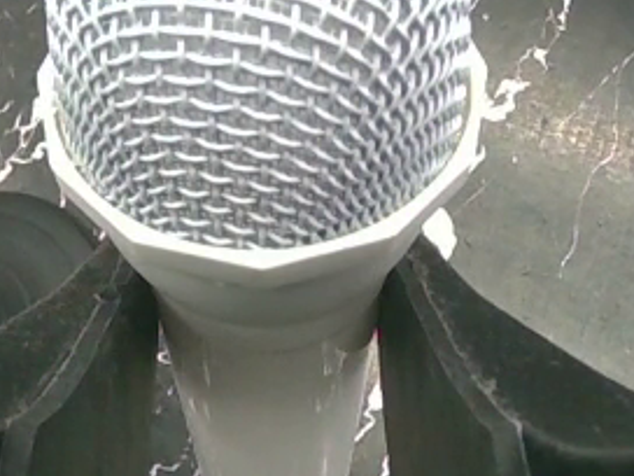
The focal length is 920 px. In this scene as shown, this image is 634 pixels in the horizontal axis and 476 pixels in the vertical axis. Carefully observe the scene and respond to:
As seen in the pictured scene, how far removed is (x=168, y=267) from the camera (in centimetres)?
9.5

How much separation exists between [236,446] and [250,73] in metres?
0.089

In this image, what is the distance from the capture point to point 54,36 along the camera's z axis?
87 millimetres

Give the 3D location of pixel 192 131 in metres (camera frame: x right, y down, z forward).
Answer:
(-0.011, -0.010, 0.082)

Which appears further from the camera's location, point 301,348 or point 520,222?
point 520,222

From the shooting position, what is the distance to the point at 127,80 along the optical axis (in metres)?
0.081

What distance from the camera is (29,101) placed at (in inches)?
15.45

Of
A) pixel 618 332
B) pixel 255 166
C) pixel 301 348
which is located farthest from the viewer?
pixel 618 332

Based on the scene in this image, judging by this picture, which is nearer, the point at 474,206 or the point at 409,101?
the point at 409,101

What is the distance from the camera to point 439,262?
124 millimetres

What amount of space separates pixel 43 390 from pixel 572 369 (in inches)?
1.92

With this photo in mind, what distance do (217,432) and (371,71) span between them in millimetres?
87

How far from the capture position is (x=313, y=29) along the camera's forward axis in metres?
0.077

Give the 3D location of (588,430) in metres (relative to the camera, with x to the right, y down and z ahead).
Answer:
(0.020, 0.014, 0.071)

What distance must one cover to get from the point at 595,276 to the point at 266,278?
0.284 meters

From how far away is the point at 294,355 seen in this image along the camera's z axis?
12.0cm

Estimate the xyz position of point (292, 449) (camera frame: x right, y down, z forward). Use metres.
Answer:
(-0.004, 0.034, 0.153)

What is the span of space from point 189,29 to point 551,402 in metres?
0.044

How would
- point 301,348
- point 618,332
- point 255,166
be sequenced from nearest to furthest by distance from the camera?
point 255,166, point 301,348, point 618,332

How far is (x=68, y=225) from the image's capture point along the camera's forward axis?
373mm

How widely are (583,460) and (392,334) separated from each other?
73 mm

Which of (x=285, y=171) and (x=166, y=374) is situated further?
(x=166, y=374)

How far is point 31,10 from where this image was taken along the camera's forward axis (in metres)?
0.406
